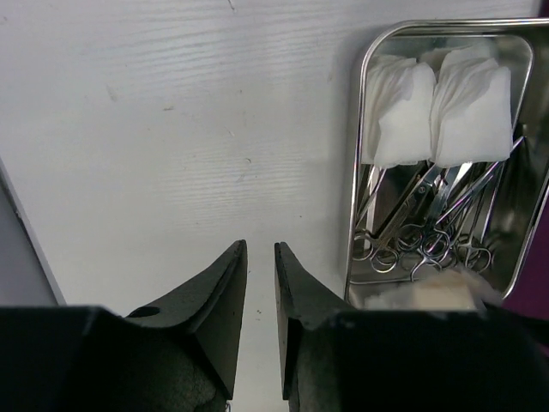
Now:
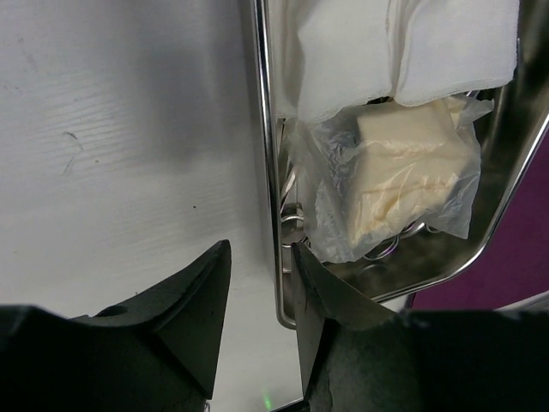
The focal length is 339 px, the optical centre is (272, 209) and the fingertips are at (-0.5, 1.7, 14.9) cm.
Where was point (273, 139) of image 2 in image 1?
[357, 176]
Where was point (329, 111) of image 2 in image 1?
[392, 163]
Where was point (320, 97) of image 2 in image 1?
[387, 155]
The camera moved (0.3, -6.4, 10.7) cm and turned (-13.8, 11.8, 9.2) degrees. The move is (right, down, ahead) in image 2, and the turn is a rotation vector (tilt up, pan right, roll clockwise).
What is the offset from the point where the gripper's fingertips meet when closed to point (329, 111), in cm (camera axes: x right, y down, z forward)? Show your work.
Match in image 1: (392, 163)
Lens distortion: small
Corrected for the turn = (392, 163) rotated by (13.8, -11.8, -9.2) degrees = (308, 66)
Parallax in y = 66 − 111 = -45 px
Pixels from centre = 66 − 209 = -143 px
Depth = (focal length × move down − pixels from centre × move ahead) / parallax = (339 × (-6.4) − (-143) × 10.7) / (-45) = (-2169.6 − (-1530.1)) / (-45) = -639.5 / (-45) = 14.2 cm
Right of the camera = (x − centre x) × depth / focal length = (329 − 272) × 14.2 / 339 = 2.4 cm
Down from the camera = (y − centre y) × depth / focal length = (111 − 209) × 14.2 / 339 = -4.1 cm
From the fingertips = (right, down, depth) − fingertips = (2.4, -4.1, 14.2) − (-0.5, 1.7, 14.9) = (2.9, -5.8, -0.7) cm
Between the fingers? no
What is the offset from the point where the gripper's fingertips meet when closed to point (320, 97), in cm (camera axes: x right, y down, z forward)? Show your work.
Match in image 1: (387, 155)
Lens distortion: small
Corrected for the turn = (387, 155) rotated by (13.8, -11.8, -9.2) degrees = (302, 58)
Parallax in y = 58 − 97 = -39 px
Pixels from centre = 58 − 209 = -151 px
Depth = (focal length × move down − pixels from centre × move ahead) / parallax = (339 × (-6.4) − (-151) × 10.7) / (-39) = (-2169.6 − (-1615.7)) / (-39) = -553.9 / (-39) = 14.2 cm
Right of the camera = (x − centre x) × depth / focal length = (320 − 272) × 14.2 / 339 = 2.0 cm
Down from the camera = (y − centre y) × depth / focal length = (97 − 209) × 14.2 / 339 = -4.7 cm
From the fingertips = (right, down, depth) − fingertips = (2.0, -4.7, 14.2) − (-0.5, 1.7, 14.9) = (2.5, -6.4, -0.7) cm
Between the fingers? no
